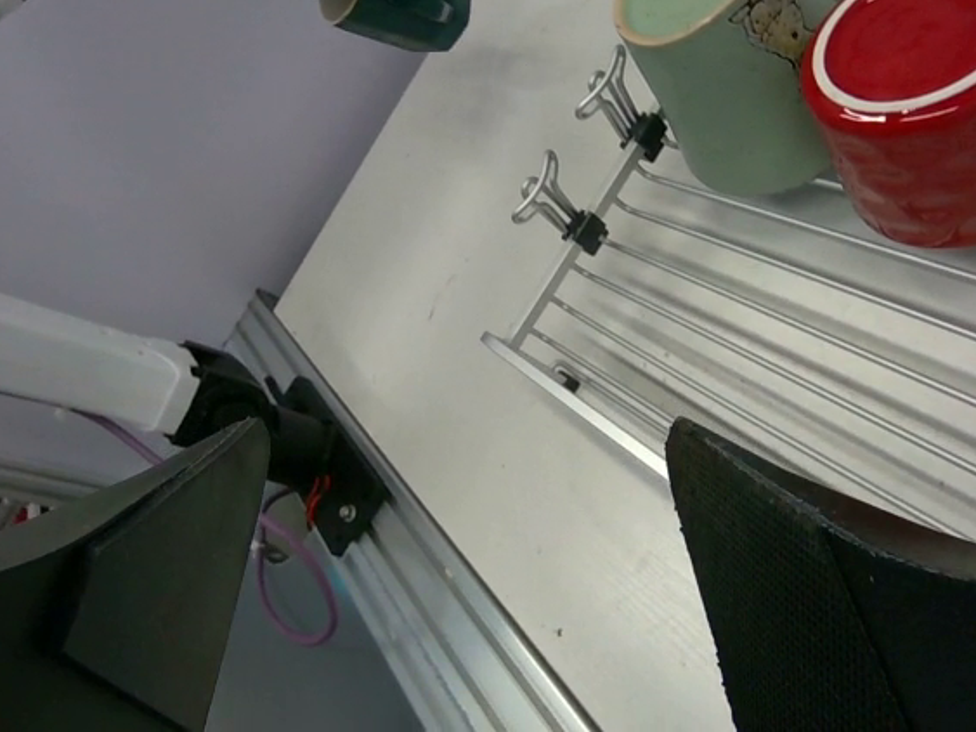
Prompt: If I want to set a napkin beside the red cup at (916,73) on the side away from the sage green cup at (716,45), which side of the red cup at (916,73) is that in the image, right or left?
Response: Right

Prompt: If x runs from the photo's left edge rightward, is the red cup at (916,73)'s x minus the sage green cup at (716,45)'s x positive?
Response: Yes

